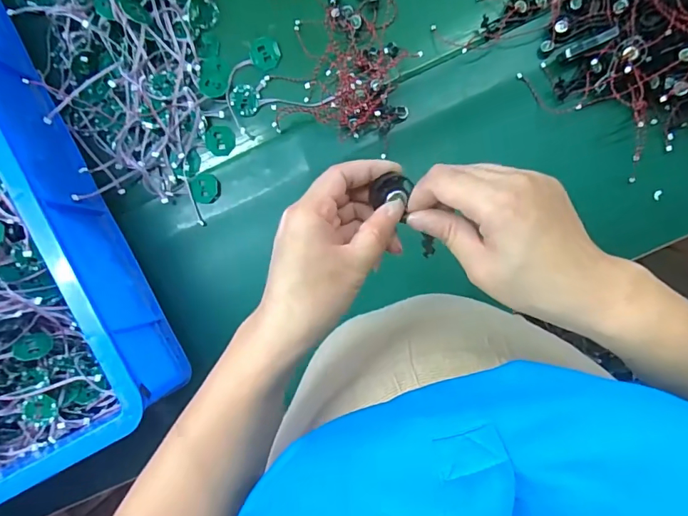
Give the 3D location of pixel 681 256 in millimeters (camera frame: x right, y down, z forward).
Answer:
(641, -3, 870)

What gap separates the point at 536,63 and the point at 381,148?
0.652 ft

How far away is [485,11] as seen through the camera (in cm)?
52.6

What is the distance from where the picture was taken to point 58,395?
0.51m

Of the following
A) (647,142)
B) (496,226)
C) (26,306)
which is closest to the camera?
(496,226)

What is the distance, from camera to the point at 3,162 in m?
0.41

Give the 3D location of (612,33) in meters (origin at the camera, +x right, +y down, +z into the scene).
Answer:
(0.286, -0.239, 0.487)

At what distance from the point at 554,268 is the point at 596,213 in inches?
14.86

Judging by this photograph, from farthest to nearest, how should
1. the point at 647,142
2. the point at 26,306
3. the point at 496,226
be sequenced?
the point at 647,142, the point at 26,306, the point at 496,226

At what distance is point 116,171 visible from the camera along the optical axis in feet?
1.83

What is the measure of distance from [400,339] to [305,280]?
123mm

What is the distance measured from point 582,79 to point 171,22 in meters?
0.48

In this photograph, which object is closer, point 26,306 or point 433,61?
point 26,306

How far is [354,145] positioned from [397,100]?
71 mm

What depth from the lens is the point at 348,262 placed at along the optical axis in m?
0.26

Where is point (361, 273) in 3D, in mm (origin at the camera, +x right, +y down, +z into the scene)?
(10, 9, 267)

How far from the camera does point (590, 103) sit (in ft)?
1.68

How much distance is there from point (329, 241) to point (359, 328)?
14.7 cm

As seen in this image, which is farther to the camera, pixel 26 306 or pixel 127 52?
pixel 127 52

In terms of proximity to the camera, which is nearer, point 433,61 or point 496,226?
point 496,226

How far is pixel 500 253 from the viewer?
24.1 cm

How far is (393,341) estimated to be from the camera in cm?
34.3

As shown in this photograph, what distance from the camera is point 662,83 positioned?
495 mm
